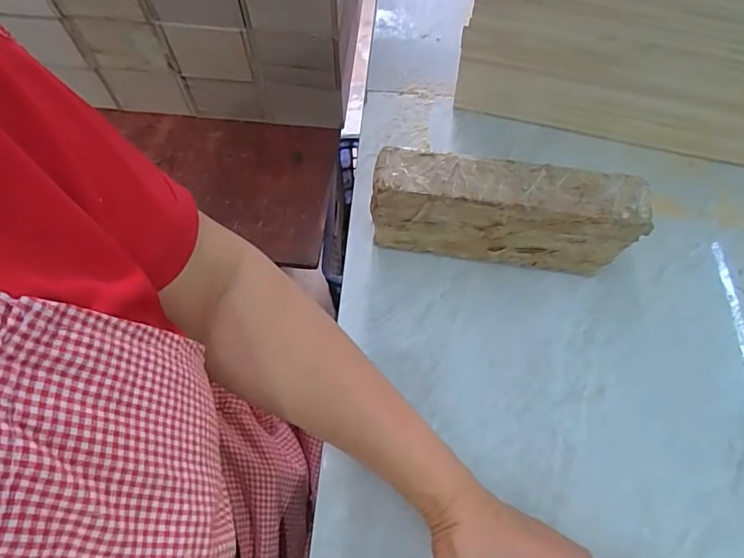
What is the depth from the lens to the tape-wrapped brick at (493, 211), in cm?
41.6
